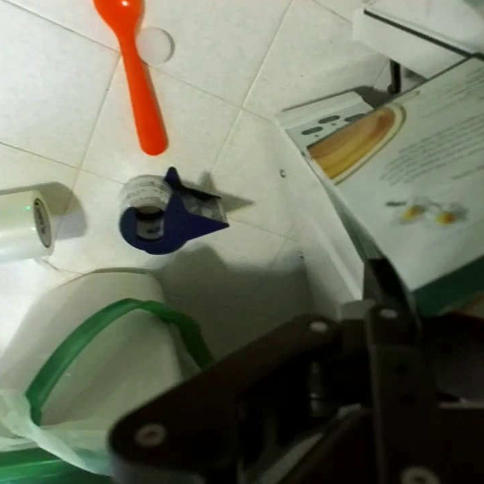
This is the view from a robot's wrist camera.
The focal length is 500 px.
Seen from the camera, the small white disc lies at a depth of 401mm.
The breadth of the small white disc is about 29mm.
